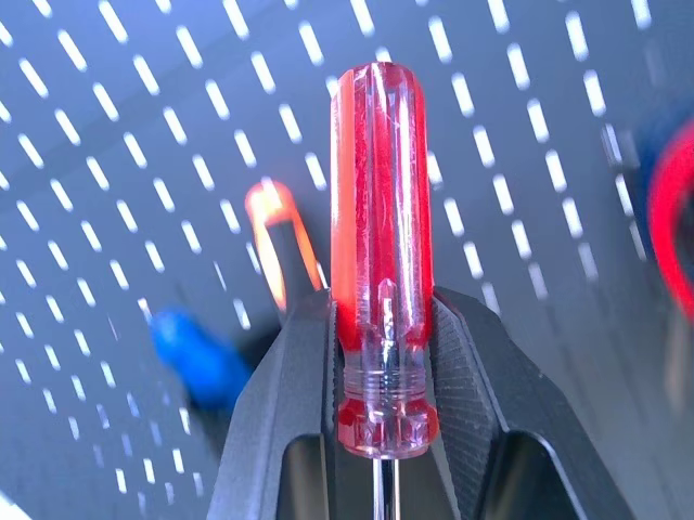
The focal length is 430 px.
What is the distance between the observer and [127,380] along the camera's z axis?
22.0 cm

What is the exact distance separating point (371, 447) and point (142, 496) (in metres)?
0.221

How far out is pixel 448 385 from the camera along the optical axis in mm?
81

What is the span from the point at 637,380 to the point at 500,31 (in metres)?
0.160

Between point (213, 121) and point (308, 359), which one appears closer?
point (308, 359)

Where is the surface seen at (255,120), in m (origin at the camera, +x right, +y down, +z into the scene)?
(-0.036, -0.056, 0.170)

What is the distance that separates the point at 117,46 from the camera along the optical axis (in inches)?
6.50

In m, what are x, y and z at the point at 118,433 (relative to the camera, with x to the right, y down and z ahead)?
(-0.125, 0.095, 0.232)

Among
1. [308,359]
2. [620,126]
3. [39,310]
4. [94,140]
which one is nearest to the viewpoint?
[308,359]

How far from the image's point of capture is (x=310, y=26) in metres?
0.156

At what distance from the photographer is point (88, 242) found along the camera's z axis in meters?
0.196

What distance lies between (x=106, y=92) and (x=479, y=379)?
0.181 m

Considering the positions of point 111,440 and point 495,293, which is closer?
point 495,293

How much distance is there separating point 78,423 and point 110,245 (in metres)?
0.112

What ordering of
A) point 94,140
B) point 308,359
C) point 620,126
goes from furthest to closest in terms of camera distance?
point 94,140
point 620,126
point 308,359

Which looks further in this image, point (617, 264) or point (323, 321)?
point (617, 264)

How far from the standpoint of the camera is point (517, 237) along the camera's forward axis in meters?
0.172

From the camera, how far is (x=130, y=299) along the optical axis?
204 millimetres

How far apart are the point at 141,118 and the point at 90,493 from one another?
22.2 cm

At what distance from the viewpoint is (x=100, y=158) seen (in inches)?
7.15

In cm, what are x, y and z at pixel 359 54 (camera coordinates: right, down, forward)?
(0.5, -7.6, 15.7)

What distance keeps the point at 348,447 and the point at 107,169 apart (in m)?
0.160

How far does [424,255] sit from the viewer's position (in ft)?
0.307
